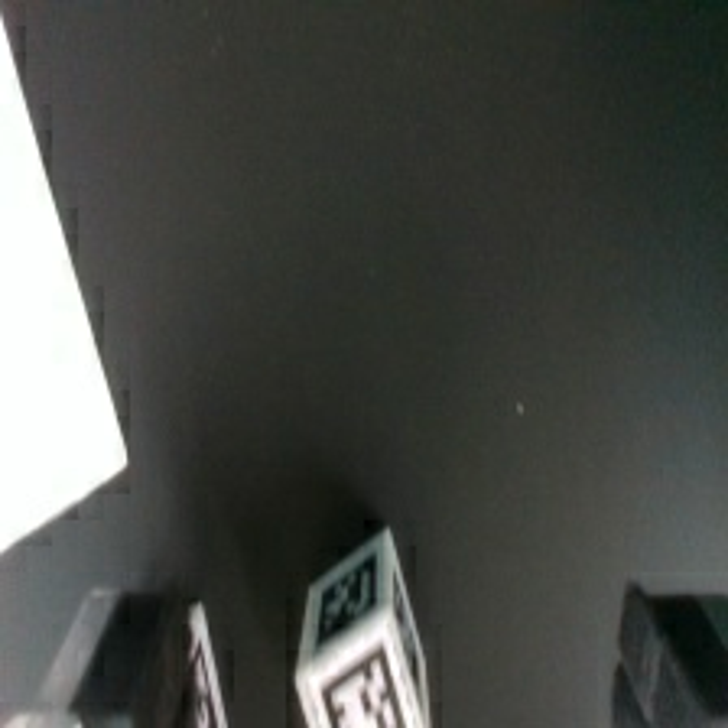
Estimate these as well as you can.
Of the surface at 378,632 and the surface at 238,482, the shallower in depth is the surface at 378,632.
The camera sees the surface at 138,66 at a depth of sixteen centimetres.
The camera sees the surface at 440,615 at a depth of eighteen centimetres.
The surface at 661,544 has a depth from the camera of seventeen centimetres.
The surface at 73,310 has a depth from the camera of seventeen centimetres.
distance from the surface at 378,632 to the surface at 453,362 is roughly five centimetres
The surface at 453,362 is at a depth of seventeen centimetres.
